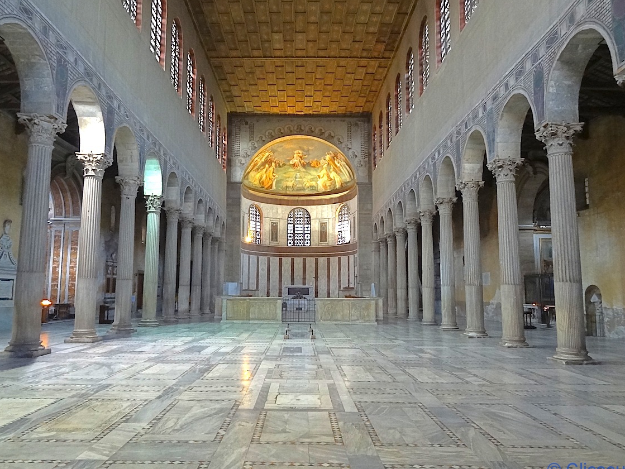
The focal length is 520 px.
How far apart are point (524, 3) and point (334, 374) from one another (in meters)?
10.5

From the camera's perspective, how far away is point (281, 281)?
46.1 meters

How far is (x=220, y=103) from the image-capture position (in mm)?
36138

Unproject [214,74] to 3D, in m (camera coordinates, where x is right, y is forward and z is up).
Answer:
(-6.28, 33.09, 10.27)

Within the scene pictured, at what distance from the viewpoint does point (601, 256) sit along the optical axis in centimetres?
1853

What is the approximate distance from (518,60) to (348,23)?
1512 cm

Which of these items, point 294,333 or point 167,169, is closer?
point 294,333

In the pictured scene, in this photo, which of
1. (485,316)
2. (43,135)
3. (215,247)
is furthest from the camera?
(215,247)

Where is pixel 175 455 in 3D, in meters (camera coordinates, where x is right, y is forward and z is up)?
(-1.29, 4.89, -2.08)

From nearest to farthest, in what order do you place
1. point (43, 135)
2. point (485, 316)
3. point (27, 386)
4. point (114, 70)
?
point (27, 386) < point (43, 135) < point (114, 70) < point (485, 316)

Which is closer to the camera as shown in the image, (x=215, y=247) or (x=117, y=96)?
(x=117, y=96)

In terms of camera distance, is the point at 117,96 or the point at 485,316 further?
the point at 485,316

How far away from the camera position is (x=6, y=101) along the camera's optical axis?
17.4 metres

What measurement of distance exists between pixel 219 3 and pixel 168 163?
882 centimetres

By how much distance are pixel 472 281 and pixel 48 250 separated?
1995cm

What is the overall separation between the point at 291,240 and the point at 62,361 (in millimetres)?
36705

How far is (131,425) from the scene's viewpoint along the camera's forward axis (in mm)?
5916

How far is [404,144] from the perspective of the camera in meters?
27.8

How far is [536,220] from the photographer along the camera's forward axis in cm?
2631

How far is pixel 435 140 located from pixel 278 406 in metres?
16.8

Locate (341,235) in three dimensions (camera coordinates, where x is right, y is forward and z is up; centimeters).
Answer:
(256, 4631, -7)

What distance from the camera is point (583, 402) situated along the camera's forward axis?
7.41 metres

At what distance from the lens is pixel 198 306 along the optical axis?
29460 millimetres
